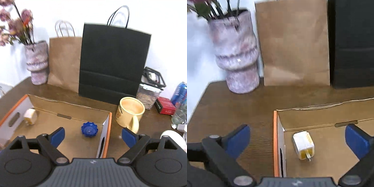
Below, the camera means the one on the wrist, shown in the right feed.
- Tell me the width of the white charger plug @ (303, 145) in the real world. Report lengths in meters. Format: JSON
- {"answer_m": 0.038}
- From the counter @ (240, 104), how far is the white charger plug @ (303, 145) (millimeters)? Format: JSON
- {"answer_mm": 261}
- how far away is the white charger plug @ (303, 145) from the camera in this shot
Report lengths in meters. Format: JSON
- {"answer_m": 0.344}
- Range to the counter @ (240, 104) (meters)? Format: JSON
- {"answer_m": 0.522}
